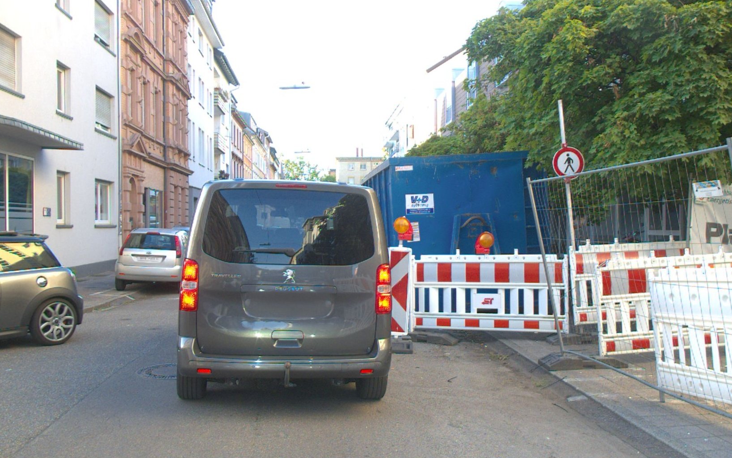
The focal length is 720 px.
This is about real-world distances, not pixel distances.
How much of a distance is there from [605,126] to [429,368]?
13.3 ft

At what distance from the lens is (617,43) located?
10.1 m

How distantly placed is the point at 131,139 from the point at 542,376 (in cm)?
2178

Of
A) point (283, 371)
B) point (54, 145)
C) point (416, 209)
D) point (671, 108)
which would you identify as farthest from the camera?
point (54, 145)

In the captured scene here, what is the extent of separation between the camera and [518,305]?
11.6 metres

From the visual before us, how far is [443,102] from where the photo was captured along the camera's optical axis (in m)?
55.0

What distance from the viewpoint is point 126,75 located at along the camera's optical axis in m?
25.8

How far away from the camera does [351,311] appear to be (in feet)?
19.4

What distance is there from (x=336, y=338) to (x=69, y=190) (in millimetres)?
16733

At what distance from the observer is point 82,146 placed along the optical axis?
710 inches

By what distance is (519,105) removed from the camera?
1303cm

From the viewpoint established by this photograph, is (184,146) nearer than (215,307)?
No

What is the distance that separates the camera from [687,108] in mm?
8586

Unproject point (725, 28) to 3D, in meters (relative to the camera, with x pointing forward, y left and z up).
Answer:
(8.30, -4.14, 2.20)

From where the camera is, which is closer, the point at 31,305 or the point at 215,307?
the point at 215,307

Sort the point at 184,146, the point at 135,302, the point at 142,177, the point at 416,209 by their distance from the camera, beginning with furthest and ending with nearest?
the point at 184,146, the point at 142,177, the point at 135,302, the point at 416,209

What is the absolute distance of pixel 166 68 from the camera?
32535mm

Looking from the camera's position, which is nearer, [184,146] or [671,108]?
[671,108]

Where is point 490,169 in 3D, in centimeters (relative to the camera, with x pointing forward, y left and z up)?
(1146, -197, 90)

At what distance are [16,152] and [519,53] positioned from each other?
12.0 meters

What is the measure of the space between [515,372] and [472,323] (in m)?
1.88

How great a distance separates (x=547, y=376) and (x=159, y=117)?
2751 centimetres

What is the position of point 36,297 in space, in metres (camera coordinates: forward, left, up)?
(9.02, 4.12, -0.81)
